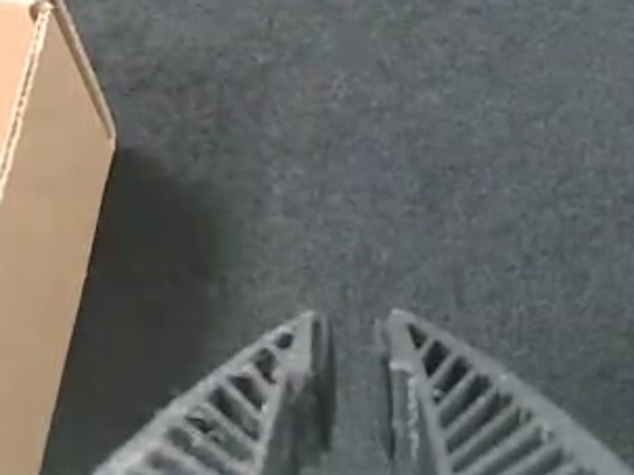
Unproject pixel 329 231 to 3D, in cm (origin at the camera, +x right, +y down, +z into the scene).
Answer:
(0.3, -0.1, 21.0)

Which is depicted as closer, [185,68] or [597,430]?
[597,430]

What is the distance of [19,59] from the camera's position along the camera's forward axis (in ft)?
0.645

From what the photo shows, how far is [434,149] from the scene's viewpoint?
0.218 metres

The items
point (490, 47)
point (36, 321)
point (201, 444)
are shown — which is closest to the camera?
point (201, 444)

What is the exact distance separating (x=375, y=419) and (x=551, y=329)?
0.135 ft

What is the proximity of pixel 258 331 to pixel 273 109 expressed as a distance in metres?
0.058

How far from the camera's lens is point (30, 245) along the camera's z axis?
0.176 metres

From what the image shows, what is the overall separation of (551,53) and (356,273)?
0.255 feet

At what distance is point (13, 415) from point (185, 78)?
9.5cm

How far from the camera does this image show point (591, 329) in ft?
0.632

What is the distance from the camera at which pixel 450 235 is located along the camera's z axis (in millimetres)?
207

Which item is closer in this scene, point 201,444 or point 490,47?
point 201,444

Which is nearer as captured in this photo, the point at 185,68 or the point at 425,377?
the point at 425,377

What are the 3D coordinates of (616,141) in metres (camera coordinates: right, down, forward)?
(0.070, -0.023, 0.215)

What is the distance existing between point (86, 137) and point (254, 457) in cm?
11.5

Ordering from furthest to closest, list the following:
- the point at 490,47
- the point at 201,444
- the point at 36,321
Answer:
1. the point at 490,47
2. the point at 36,321
3. the point at 201,444

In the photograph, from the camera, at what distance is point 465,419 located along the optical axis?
109 millimetres

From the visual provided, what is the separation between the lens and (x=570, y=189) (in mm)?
210

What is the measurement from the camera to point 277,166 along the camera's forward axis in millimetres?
219

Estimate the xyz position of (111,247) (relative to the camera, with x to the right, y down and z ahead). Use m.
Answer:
(-0.044, 0.002, 0.212)

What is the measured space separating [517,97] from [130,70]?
0.094m

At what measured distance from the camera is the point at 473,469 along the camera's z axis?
0.335ft
